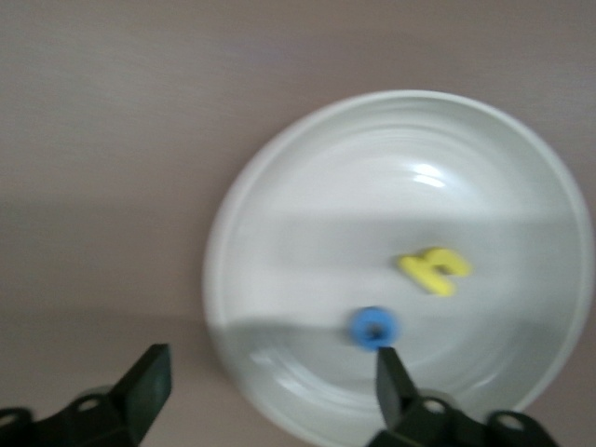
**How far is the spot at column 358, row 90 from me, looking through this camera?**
193 mm.

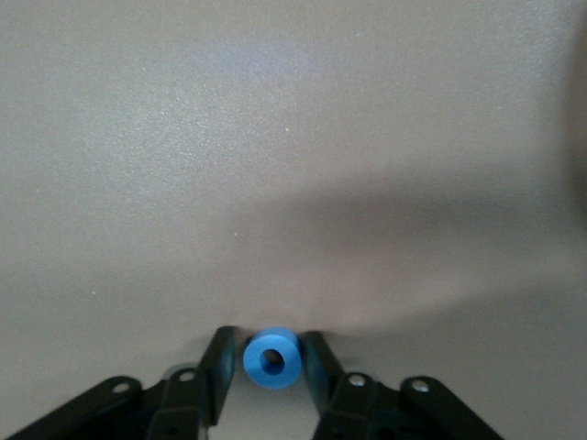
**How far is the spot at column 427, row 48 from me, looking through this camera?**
132 mm.

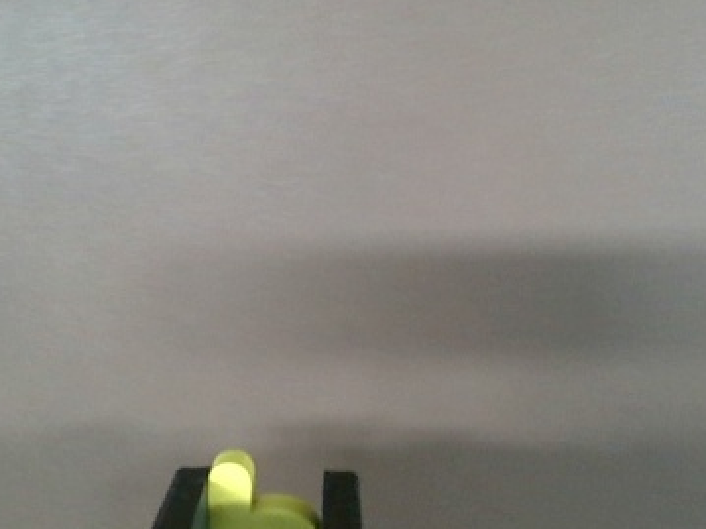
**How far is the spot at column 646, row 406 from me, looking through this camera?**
216 mm.

